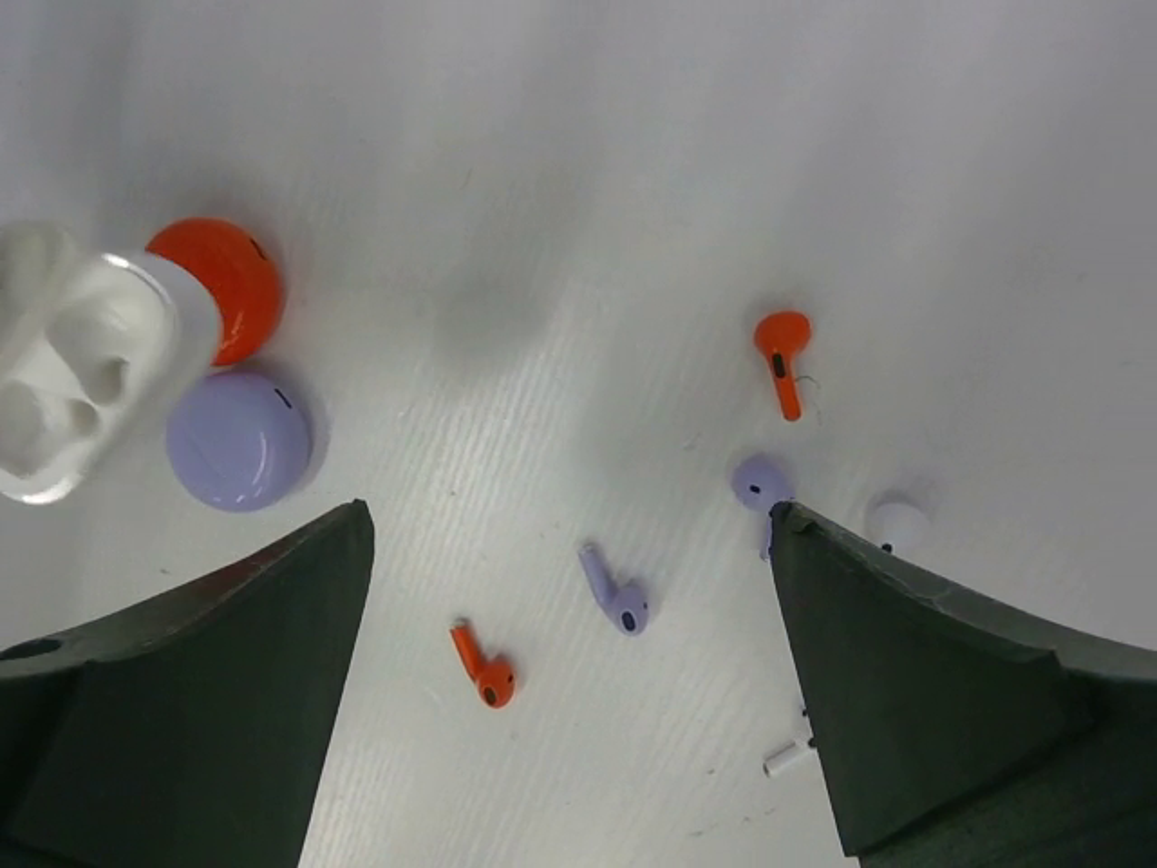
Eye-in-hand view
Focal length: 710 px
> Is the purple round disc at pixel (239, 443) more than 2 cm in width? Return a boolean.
True
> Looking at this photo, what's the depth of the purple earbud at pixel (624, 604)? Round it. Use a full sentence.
In this image, the depth of the purple earbud at pixel (624, 604) is roughly 23 cm.
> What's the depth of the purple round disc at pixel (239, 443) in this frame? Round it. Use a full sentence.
The photo places the purple round disc at pixel (239, 443) at a depth of 23 cm.
